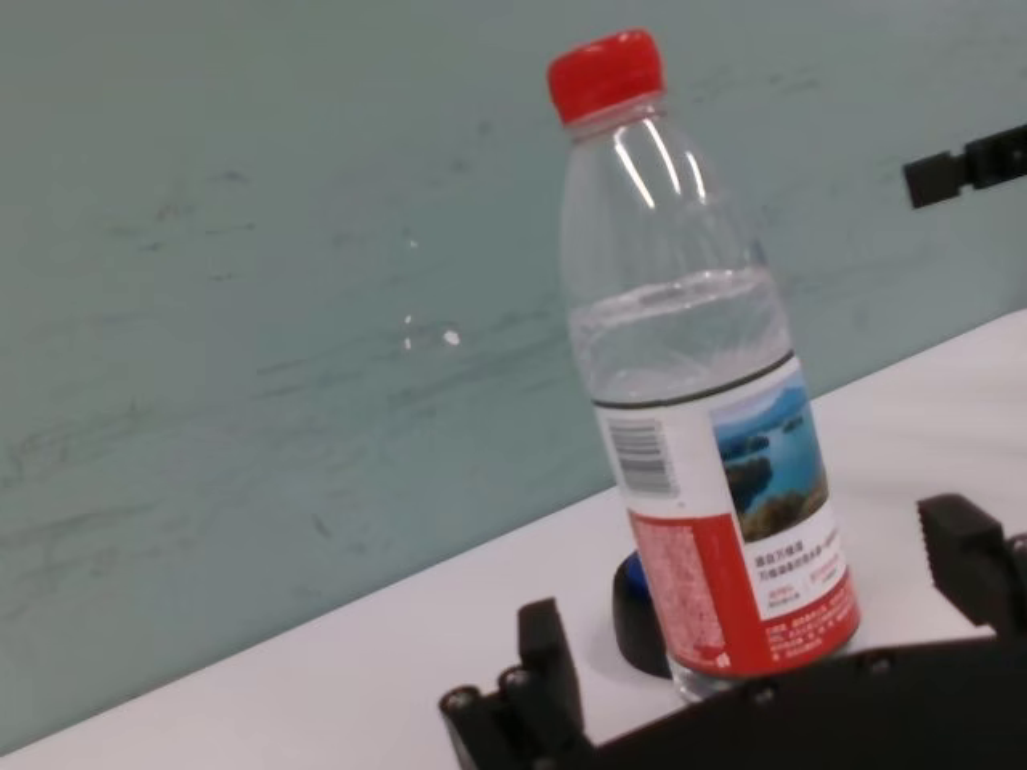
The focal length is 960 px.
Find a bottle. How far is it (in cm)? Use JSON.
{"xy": [690, 369], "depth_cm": 27.4}
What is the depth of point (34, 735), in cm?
49.7
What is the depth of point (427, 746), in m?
0.38
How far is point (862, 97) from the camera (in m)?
0.66
